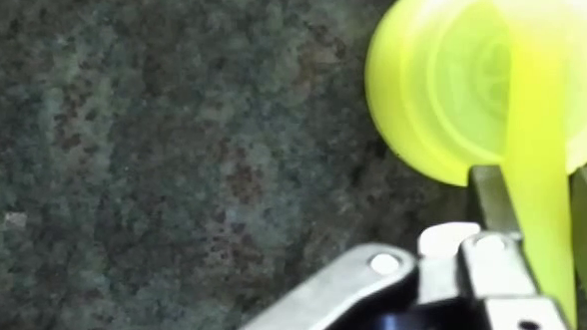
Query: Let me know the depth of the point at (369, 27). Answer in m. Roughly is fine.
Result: It's about 0.25 meters away.
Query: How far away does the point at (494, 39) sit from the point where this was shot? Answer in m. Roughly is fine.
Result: Roughly 0.17 meters from the viewpoint.
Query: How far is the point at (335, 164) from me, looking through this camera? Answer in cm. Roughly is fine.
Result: That's 26 centimeters.
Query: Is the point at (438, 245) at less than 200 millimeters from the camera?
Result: yes
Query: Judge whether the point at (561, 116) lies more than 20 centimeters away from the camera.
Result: no
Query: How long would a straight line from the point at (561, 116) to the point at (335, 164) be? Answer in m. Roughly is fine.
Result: The distance is about 0.11 meters.
